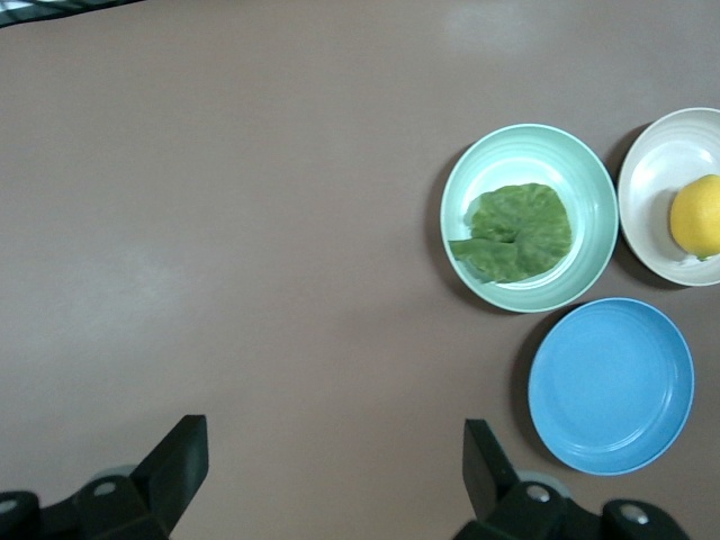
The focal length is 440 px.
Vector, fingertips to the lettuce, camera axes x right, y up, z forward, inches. (7.2, 4.2, 12.2)
